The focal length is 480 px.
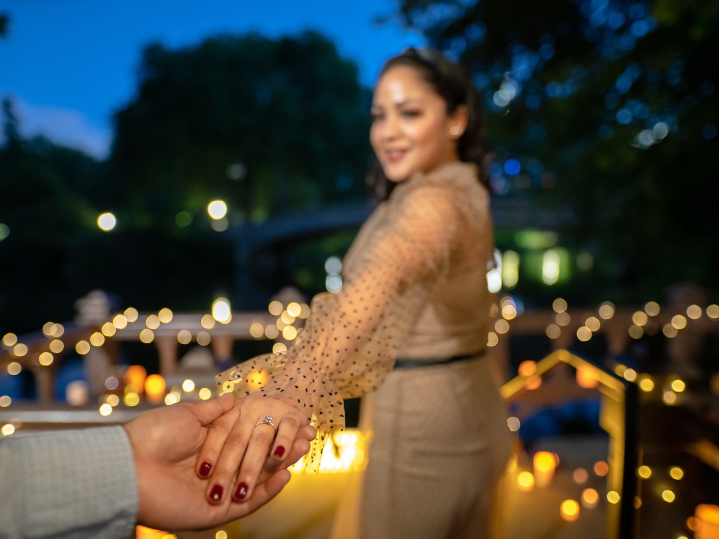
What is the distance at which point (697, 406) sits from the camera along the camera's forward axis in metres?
2.87

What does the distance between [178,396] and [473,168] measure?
1.23 metres

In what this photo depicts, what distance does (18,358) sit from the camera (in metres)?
2.80

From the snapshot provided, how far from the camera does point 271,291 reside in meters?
23.0

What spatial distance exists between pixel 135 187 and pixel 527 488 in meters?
18.0

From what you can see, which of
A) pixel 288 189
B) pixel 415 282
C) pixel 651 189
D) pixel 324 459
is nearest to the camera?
pixel 415 282

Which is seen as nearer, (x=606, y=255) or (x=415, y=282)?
(x=415, y=282)

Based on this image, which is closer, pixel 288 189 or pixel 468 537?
pixel 468 537

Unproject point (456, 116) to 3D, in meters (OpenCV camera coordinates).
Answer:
(0.29, -0.45, 1.42)

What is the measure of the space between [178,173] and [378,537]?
62.9ft

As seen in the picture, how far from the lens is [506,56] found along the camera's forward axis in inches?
208

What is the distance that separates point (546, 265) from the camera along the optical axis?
24063 millimetres

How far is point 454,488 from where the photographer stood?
3.81ft

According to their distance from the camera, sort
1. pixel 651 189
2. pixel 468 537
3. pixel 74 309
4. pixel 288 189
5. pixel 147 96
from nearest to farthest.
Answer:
pixel 468 537 < pixel 651 189 < pixel 74 309 < pixel 147 96 < pixel 288 189

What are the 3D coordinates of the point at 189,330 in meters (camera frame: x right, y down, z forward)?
(-1.30, 0.46, 3.62)

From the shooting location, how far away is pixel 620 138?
422 cm

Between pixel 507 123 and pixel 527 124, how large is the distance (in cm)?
62

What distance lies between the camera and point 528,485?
343cm

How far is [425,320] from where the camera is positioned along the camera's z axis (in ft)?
3.98

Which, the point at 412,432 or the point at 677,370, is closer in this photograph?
the point at 412,432

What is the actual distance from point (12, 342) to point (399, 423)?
2691mm

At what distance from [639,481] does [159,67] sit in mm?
21505

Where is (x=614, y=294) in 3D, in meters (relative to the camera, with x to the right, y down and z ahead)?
(5.35, 0.53, 10.08)
